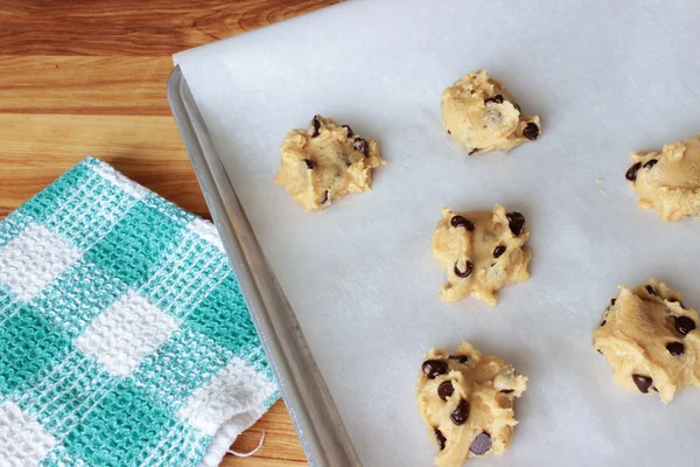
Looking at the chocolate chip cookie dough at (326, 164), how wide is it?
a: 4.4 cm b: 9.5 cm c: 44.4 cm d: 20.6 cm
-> a: 4.4 cm
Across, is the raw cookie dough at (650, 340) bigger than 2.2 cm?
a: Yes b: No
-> a: Yes
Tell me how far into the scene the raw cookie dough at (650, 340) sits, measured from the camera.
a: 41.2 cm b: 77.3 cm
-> a: 41.2 cm
